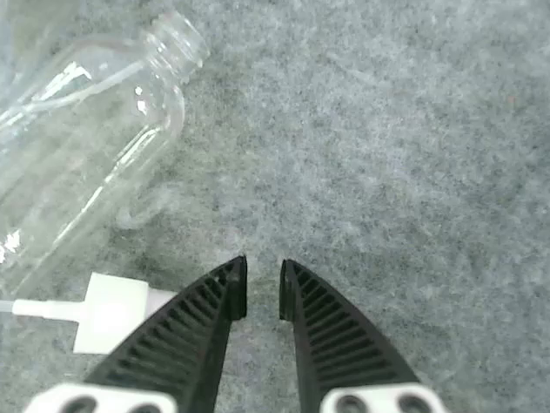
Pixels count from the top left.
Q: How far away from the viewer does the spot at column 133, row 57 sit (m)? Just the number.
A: 0.152
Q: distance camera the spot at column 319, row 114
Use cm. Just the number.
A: 14.6
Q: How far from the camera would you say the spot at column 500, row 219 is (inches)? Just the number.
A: 5.4
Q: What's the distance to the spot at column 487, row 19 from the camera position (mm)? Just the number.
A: 147
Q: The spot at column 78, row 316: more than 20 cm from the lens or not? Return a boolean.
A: False
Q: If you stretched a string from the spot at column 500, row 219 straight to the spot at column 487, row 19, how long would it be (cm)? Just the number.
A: 7.5
